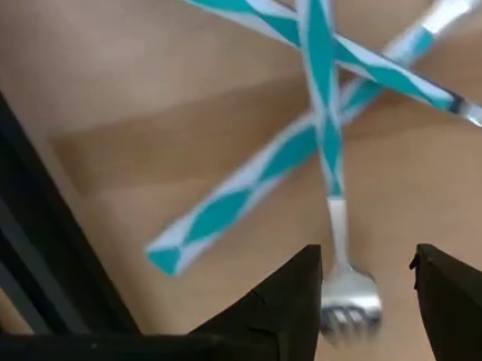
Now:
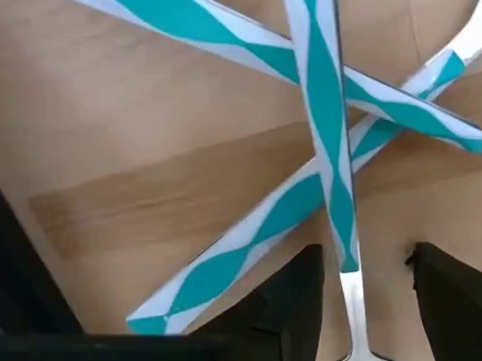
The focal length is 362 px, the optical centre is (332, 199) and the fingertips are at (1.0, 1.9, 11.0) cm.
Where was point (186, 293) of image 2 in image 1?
[198, 226]
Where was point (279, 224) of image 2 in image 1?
[277, 164]
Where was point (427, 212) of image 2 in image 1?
[400, 158]
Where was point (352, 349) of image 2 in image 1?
[335, 261]
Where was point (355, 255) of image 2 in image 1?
[339, 182]
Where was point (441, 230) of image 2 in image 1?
[411, 173]
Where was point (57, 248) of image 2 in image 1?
[76, 185]
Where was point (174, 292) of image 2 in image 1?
[189, 225]
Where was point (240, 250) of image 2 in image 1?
[246, 189]
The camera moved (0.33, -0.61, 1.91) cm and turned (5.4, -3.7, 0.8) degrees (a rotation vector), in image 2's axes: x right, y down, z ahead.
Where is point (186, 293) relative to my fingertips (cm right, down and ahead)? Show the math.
Match in image 1: (198, 226)
Lens distortion: small
With the camera's turn undone = (198, 226) rotated by (-5.4, 3.7, -0.8) degrees = (223, 261)
Disparity in x = 223 - 186 = 37 px
Pixels from centre = 223 - 332 = -109 px
Depth = (focal length × move right - pixels from centre × move ahead) / disparity = (362 × 0.33 - (-109) × 1.91) / 37 = (119.46 - (-208.19)) / 37 = 327.65 / 37 = 8.9 cm
Right of the camera = (x - centre x) × depth / focal length = (186 - 332) × 8.9 / 362 = -3.6 cm
Down from the camera = (y - centre y) × depth / focal length = (293 - 199) × 8.9 / 362 = 2.3 cm
Offset = (right, down, depth) - fingertips = (-3.6, 2.3, 8.9) - (1.0, 1.9, 11.0) = (-4.6, 0.4, -2.1) cm
Is that point where the fingertips would close? maybe
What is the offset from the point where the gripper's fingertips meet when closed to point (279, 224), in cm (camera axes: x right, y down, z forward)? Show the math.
Match in image 1: (277, 164)
Lens distortion: small
With the camera's turn undone = (277, 164) rotated by (-5.4, 3.7, -0.8) degrees = (301, 199)
Disparity in y = 199 - 224 = -25 px
Pixels from centre = 199 - 199 = 0 px
Depth = (focal length × move down - pixels from centre × move ahead) / disparity = (362 × (-0.61) - 0 × 1.91) / (-25) = (-220.82 - 0) / (-25) = -220.82 / (-25) = 8.8 cm
Right of the camera = (x - centre x) × depth / focal length = (279 - 332) × 8.8 / 362 = -1.3 cm
Down from the camera = (y - centre y) × depth / focal length = (224 - 199) × 8.8 / 362 = 0.6 cm
Offset = (right, down, depth) - fingertips = (-1.3, 0.6, 8.8) - (1.0, 1.9, 11.0) = (-2.3, -1.3, -2.2) cm
Is that point where the fingertips would close? no
